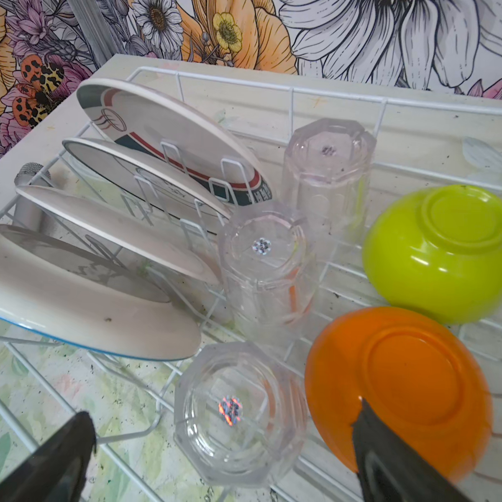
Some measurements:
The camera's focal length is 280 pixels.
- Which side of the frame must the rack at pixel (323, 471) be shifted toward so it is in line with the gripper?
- Left
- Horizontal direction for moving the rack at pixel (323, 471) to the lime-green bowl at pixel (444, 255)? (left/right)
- Right
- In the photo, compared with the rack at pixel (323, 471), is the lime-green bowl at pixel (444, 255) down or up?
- Up
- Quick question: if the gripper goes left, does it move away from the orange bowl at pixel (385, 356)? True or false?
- True
